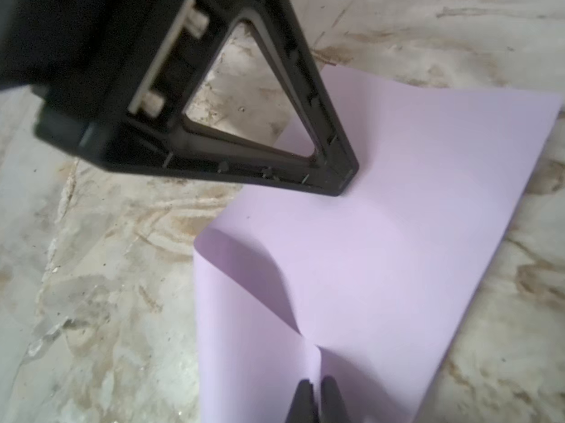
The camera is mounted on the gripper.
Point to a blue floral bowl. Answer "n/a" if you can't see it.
n/a
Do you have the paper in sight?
Yes.
